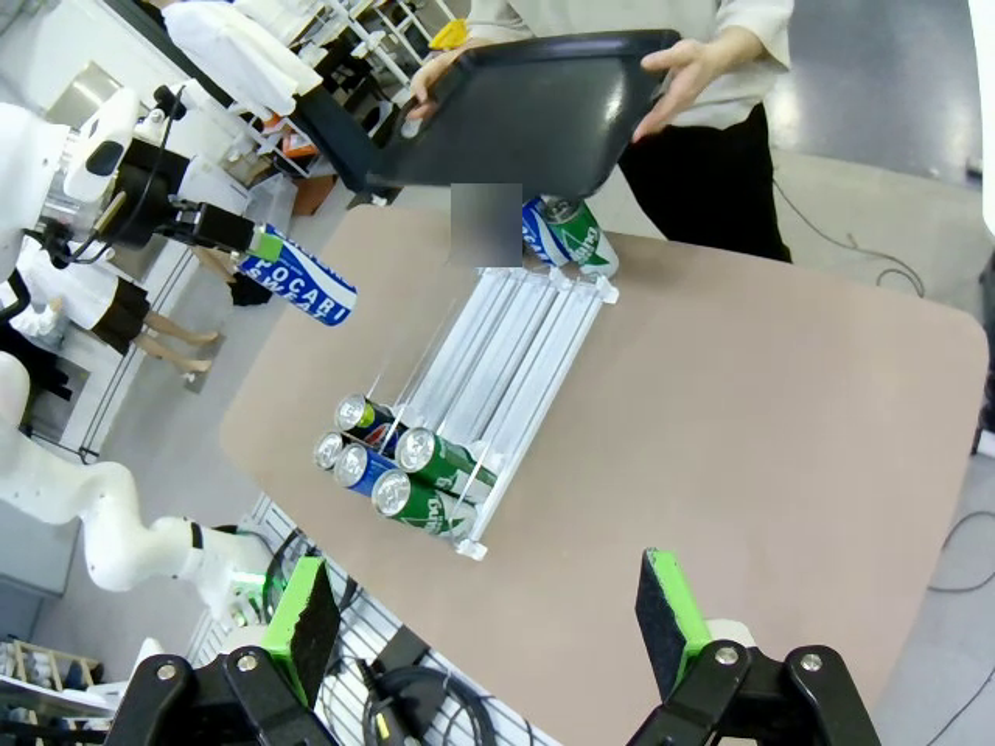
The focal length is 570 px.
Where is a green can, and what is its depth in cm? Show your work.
Location: (406, 501)
Edge pixels: (413, 525), (432, 488)
Size in pixels = √((432 − 413)² + (525 − 488)²) = 42 px
Real size ≈ 4.6 cm
Depth = focal length × real size ÷ size in pixels = 570 × 4.6 ÷ 42 = 62.4 cm
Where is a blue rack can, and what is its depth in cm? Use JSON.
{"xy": [274, 263], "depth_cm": 46.4}
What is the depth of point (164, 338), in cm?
313.4
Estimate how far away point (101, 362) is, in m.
3.41
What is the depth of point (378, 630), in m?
0.86
